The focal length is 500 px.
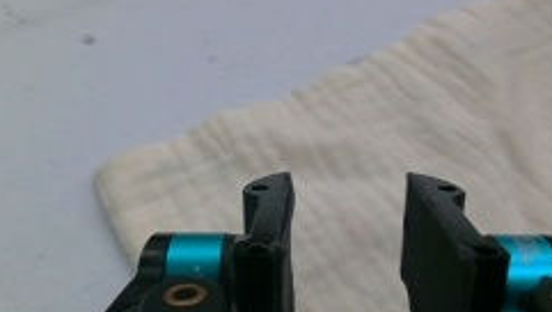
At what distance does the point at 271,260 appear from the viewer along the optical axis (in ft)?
0.247

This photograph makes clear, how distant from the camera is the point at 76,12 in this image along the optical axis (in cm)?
25.6

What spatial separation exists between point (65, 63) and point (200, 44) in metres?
0.061

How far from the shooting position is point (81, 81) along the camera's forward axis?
0.226m

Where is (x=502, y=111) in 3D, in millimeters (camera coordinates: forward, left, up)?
(217, -100, 20)

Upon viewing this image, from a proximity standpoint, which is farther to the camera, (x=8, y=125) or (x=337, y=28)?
(x=337, y=28)

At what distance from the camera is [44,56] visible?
236mm

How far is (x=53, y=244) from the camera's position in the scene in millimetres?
174

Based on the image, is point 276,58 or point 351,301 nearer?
point 351,301

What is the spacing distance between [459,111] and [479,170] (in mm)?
33

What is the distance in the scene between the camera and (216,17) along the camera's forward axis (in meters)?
0.255

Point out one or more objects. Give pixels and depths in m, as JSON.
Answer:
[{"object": "cloth", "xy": [548, 134], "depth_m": 0.209}]

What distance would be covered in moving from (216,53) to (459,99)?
11.3 cm

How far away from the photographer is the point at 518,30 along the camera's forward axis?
9.97 inches

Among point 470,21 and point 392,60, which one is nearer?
point 392,60

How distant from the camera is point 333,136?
0.679ft

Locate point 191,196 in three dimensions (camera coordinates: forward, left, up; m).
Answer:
(0.188, 0.031, -0.015)

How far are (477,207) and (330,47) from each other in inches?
4.12
